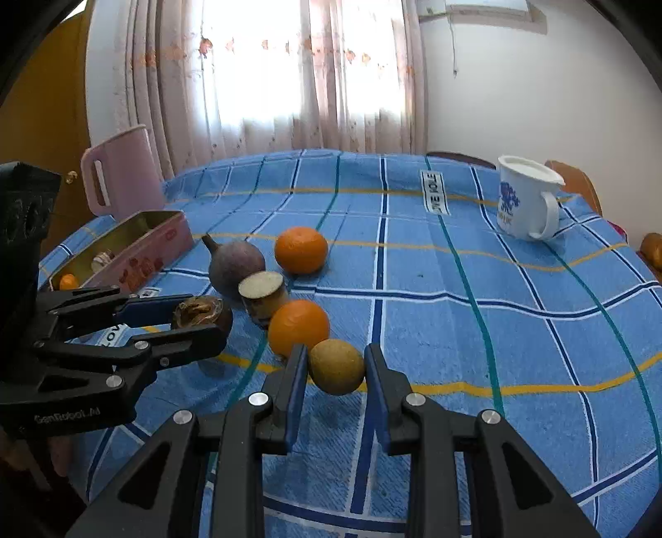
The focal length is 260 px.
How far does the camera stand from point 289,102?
1158 mm

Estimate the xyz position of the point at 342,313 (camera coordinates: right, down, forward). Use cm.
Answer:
(0.6, 2.0, 18.4)

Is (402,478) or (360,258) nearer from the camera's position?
(402,478)

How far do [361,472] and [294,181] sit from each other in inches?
16.69

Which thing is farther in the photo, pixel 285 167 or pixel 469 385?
pixel 285 167

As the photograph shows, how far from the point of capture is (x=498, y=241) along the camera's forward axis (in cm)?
26.2

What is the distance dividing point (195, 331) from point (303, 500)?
9.8 cm

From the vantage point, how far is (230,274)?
0.593ft

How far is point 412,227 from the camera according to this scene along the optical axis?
28.8cm

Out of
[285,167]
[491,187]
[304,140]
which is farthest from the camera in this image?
[304,140]

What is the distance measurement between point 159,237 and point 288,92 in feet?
4.414

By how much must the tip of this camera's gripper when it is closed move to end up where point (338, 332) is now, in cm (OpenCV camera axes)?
(0.2, -0.5, 4.1)

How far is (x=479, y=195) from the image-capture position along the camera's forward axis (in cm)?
33.7

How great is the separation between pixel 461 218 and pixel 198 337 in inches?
13.41

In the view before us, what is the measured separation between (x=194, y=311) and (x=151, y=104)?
3.846 feet

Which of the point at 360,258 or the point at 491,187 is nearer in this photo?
the point at 360,258

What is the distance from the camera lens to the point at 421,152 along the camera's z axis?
2090mm

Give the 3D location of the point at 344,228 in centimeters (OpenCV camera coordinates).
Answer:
(1.3, -6.6, 29.2)

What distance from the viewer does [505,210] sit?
27.3cm

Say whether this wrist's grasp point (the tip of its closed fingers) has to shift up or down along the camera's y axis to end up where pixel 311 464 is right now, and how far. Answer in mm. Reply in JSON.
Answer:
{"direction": "down", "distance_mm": 50}

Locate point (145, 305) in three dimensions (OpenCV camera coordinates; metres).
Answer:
(-0.120, 0.013, 0.129)

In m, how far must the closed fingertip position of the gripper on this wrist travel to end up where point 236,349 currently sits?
0.076

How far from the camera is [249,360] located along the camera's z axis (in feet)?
0.507

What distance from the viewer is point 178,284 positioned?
0.738 feet

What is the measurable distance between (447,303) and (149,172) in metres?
0.610

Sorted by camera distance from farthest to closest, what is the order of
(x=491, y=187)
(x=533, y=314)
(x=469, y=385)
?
(x=491, y=187)
(x=533, y=314)
(x=469, y=385)

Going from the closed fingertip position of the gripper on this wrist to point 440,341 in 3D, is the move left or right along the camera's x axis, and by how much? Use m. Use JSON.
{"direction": "right", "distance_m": 0.068}
